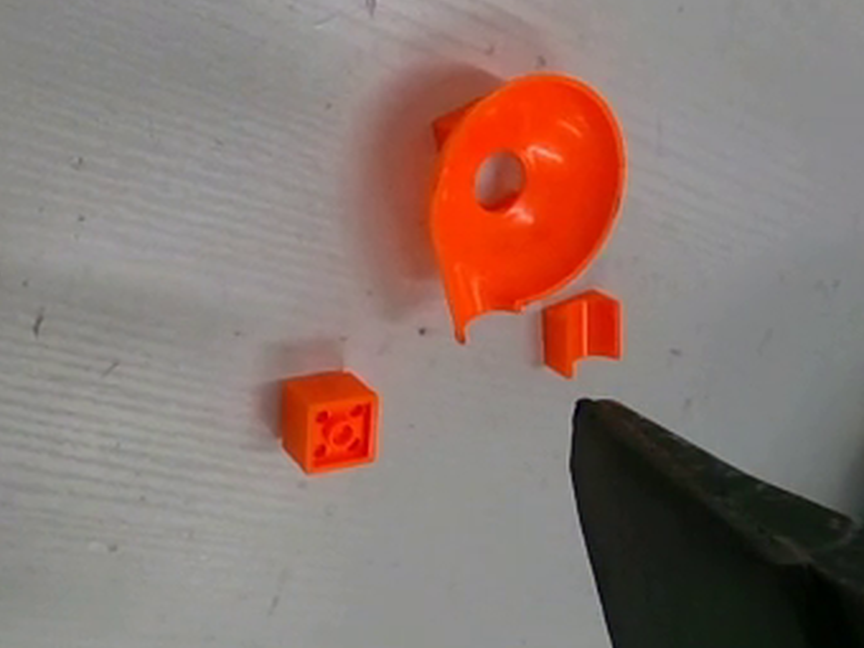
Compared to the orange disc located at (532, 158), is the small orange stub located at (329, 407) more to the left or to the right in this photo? left
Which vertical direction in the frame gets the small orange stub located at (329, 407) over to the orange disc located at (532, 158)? up
